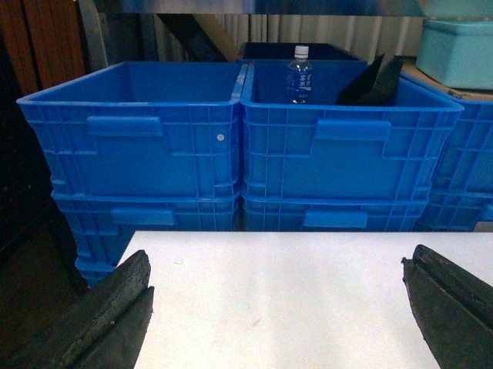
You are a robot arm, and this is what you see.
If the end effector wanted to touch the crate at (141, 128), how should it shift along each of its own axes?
15.9 centimeters to the left, 7.3 centimeters down, 33.6 centimeters forward
